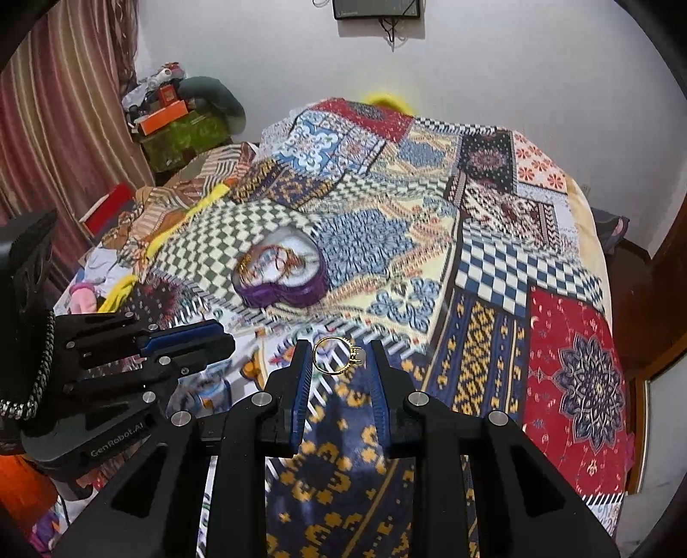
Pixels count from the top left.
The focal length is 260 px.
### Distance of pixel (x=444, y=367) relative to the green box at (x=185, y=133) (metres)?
1.631

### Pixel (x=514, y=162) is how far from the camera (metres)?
0.456

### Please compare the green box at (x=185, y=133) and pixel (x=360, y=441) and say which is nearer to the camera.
pixel (x=360, y=441)

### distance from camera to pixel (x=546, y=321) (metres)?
0.196

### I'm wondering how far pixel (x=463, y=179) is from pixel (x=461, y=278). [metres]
0.258

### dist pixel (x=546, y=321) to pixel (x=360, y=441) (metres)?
0.207

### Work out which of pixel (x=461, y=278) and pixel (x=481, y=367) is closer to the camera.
pixel (x=481, y=367)

